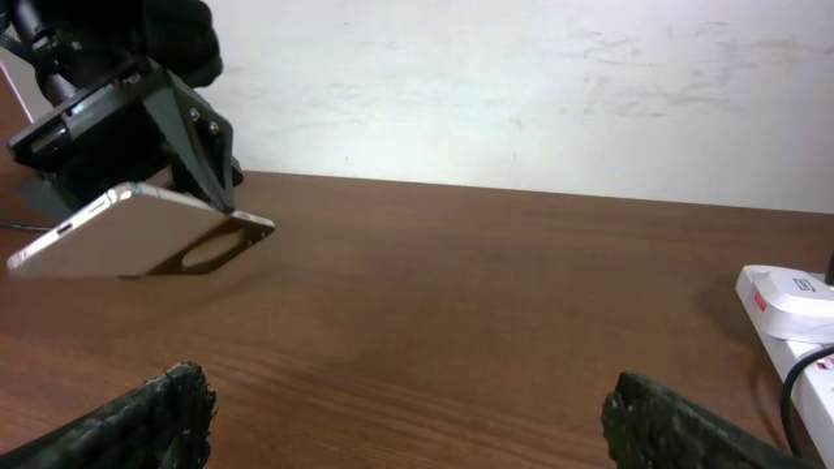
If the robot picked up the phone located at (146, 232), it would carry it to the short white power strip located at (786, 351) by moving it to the right in the frame.
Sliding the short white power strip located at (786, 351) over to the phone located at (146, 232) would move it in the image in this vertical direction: up.
